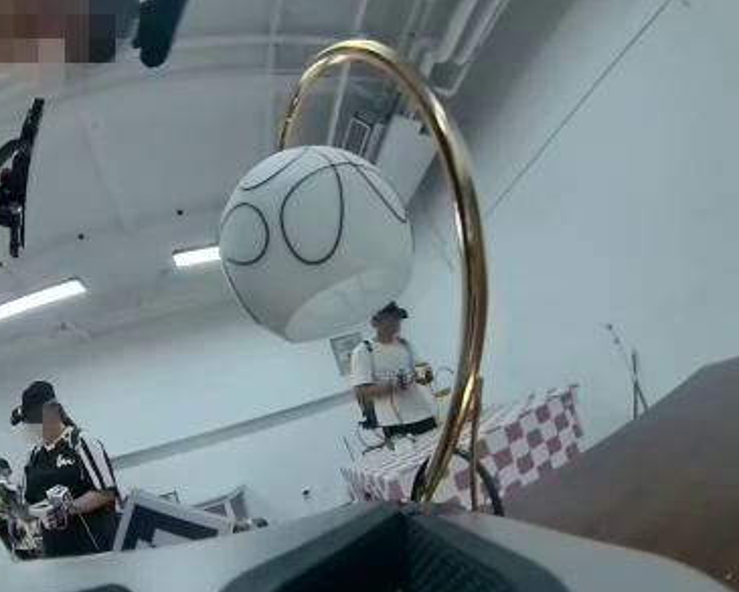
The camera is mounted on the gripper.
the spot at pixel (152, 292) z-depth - 331.1 centimeters
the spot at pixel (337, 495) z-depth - 317.2 centimeters
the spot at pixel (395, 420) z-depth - 195.9 centimeters
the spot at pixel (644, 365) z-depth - 128.6 centimeters
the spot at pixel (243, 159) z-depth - 264.3 centimeters
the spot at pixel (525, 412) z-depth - 101.8 centimeters
